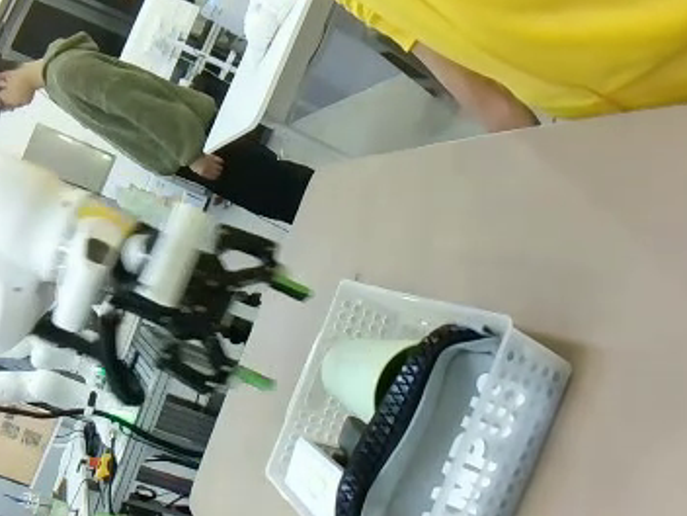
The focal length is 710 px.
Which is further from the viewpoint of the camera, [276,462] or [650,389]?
[276,462]

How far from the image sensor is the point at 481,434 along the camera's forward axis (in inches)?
15.30

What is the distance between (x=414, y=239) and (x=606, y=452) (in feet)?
0.991

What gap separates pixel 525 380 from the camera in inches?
15.59

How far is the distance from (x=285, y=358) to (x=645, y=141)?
0.494m

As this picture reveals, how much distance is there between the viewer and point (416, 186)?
66.0 centimetres

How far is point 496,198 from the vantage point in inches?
21.40

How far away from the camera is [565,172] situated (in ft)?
1.575

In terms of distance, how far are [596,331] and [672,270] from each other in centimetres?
6.1

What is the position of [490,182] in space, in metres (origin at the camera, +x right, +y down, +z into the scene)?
(0.118, -0.061, 0.558)

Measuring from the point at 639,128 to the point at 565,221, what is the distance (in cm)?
8.3

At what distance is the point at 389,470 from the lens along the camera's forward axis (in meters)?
0.398

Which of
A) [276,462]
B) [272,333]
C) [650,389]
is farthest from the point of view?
[272,333]

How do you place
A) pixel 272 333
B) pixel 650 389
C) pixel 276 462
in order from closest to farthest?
pixel 650 389
pixel 276 462
pixel 272 333

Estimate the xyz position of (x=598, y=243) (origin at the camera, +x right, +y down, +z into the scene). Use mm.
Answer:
(162, -11, 433)

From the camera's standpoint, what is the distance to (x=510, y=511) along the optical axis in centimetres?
40.8

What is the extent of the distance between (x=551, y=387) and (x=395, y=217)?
1.003 ft

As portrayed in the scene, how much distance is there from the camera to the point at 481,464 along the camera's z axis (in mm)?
393

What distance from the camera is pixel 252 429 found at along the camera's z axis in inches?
31.98

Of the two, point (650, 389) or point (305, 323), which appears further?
point (305, 323)

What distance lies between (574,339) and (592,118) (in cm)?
16.0

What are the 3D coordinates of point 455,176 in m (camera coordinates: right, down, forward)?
(0.097, -0.070, 0.606)
